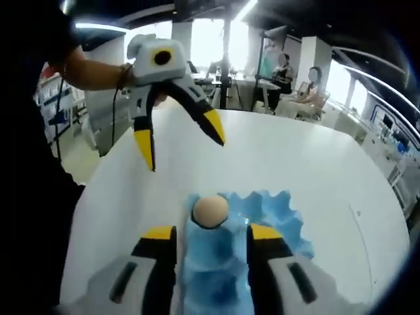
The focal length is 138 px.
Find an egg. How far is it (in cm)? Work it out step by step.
Location: (210, 211)
Endpoints: (192, 211), (228, 211)
Apparent span = 228 − 192 = 36 px
True span ≈ 3.9 cm
Distance from the camera = focal length × true span / apparent span = 138 × 3.9 / 36 = 14.9 cm
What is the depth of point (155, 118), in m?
0.426
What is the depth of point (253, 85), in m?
1.615
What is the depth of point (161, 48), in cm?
12.4
